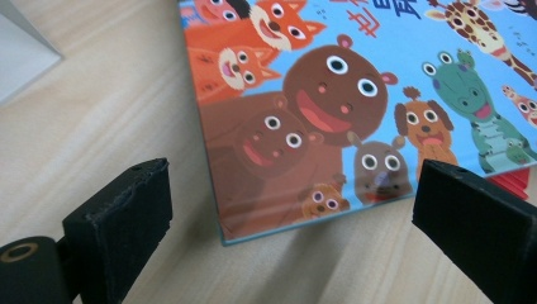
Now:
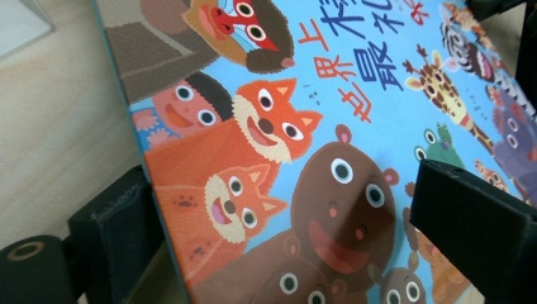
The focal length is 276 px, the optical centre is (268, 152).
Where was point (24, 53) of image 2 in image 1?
[40, 82]
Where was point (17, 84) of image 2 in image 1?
[34, 109]
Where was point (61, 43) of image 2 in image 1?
[69, 69]
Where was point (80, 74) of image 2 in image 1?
[85, 94]
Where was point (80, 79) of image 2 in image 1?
[85, 98]
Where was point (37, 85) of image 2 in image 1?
[49, 108]
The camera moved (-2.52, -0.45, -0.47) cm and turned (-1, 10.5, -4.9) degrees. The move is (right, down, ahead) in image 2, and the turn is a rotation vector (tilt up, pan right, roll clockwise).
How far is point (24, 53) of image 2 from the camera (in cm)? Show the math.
Match in image 1: (40, 82)
Lens distortion: small
Corrected for the turn = (40, 82) rotated by (1, -10.5, 4.9) degrees = (-54, 37)
Disparity in x = -54 − 24 = -78 px
Pixels from centre = -54 − 268 = -322 px
Depth = (focal length × move right − pixels from centre × move ahead) ÷ disparity = (276 × (-2.52) − (-322) × (-0.47)) ÷ (-78) = (-695.52 − 151.34) ÷ (-78) = -846.86 ÷ (-78) = 10.9 cm
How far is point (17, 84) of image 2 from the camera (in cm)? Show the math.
Match in image 1: (34, 109)
Lens distortion: small
Corrected for the turn = (34, 109) rotated by (1, -10.5, 4.9) degrees = (-65, 68)
Disparity in x = -65 − 17 = -82 px
Pixels from centre = -65 − 268 = -333 px
Depth = (focal length × move right − pixels from centre × move ahead) ÷ disparity = (276 × (-2.52) − (-333) × (-0.47)) ÷ (-82) = (-695.52 − 156.51) ÷ (-82) = -852.03 ÷ (-82) = 10.4 cm
